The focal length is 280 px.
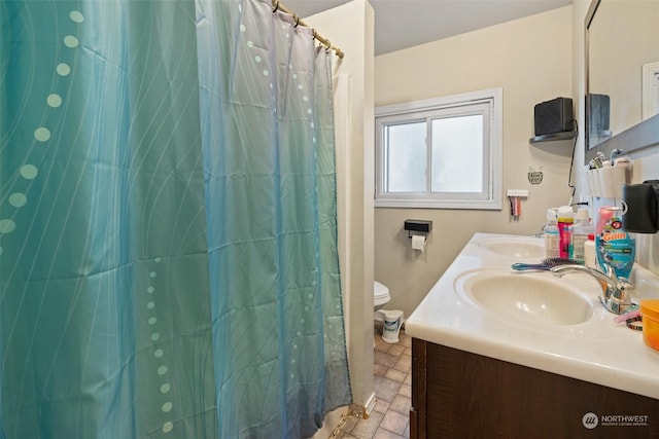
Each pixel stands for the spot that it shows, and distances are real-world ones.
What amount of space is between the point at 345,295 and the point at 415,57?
2067 millimetres

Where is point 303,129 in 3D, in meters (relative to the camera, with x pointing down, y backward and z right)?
(-0.36, -1.12, -0.10)

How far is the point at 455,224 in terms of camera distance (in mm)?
2258

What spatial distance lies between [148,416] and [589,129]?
2.02 m

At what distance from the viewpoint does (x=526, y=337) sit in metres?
0.58

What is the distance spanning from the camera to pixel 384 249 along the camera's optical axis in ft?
8.40

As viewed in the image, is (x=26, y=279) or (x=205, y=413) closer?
(x=26, y=279)

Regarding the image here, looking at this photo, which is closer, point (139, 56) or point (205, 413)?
point (139, 56)

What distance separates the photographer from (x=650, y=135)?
2.32 feet

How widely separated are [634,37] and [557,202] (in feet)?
4.38

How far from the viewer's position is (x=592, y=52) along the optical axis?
1276mm

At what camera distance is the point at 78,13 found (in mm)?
487

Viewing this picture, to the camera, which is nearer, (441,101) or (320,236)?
(320,236)

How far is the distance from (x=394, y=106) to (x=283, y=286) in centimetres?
202

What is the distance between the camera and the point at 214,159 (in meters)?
0.80

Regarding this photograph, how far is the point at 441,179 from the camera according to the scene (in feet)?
7.84

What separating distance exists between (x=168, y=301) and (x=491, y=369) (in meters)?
0.74

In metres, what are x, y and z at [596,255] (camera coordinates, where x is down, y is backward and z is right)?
(0.12, -0.92, 0.87)

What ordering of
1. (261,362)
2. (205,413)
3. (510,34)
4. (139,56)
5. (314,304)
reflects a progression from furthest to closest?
(510,34) → (314,304) → (261,362) → (205,413) → (139,56)

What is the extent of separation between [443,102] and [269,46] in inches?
68.7

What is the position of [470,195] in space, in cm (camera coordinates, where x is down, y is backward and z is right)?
(-19, -224, 111)

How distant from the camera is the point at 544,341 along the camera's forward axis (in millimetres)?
559

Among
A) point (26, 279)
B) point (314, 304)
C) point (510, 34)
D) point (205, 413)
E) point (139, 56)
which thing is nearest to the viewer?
point (26, 279)
